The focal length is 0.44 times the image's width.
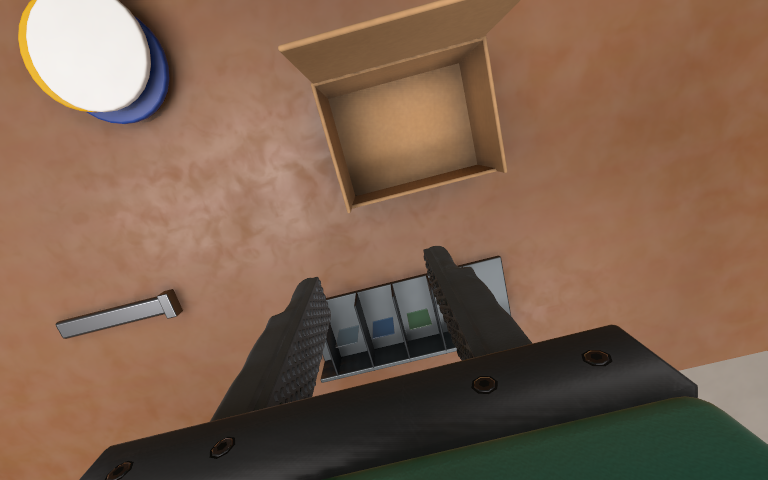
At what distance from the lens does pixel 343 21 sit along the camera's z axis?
0.406 metres

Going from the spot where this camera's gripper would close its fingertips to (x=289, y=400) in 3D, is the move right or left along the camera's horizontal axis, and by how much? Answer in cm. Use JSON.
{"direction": "left", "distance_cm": 2.4}

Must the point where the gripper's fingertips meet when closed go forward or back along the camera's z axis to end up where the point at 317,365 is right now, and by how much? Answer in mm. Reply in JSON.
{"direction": "back", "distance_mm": 43}

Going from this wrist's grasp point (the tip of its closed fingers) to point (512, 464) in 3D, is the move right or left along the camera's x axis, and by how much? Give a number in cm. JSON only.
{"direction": "right", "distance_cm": 2.2}

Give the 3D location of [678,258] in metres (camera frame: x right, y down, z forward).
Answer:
(0.415, 0.026, 0.493)

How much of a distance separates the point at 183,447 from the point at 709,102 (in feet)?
2.031

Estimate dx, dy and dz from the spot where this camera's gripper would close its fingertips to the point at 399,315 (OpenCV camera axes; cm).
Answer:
(2.4, 7.6, 27.4)

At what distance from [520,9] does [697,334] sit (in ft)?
1.738

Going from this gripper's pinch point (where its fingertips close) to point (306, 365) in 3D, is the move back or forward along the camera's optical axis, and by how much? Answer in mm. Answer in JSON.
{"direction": "back", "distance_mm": 55}

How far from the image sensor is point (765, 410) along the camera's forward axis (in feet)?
5.182

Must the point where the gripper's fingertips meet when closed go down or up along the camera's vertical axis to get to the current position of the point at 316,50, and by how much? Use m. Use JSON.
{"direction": "up", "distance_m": 0.148}

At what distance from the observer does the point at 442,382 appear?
6.7 centimetres

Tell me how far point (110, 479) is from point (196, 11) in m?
0.481

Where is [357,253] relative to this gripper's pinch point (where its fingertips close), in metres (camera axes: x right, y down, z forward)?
(-0.032, -0.004, 0.296)

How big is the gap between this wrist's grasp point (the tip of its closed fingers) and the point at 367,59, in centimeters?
20.3

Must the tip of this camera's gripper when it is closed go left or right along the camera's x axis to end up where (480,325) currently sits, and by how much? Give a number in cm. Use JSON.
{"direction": "right", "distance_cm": 3.2}

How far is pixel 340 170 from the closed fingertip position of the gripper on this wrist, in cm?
20.7

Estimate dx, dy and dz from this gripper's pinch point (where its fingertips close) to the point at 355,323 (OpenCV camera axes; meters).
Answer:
(-0.037, 0.096, 0.315)

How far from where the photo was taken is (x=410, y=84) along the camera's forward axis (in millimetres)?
421

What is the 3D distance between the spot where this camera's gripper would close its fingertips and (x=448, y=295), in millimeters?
65
